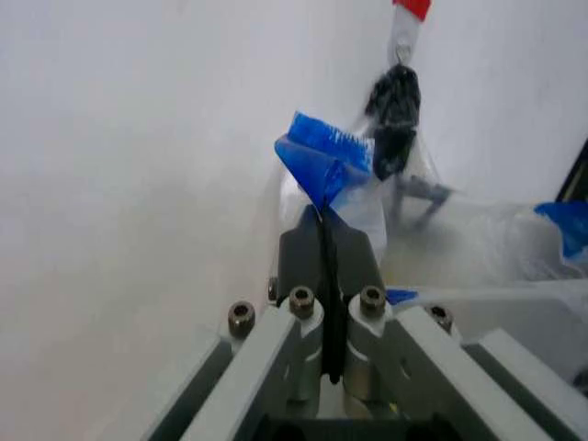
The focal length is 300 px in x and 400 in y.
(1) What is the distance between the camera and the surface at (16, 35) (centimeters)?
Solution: 28.0 cm.
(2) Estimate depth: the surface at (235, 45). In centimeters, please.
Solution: 34.2 cm.
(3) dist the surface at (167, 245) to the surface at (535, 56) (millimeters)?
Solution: 622 mm.
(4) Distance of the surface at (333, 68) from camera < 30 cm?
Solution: No.
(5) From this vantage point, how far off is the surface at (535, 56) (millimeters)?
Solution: 488 mm.
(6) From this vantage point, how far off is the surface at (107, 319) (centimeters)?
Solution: 43.1 cm.
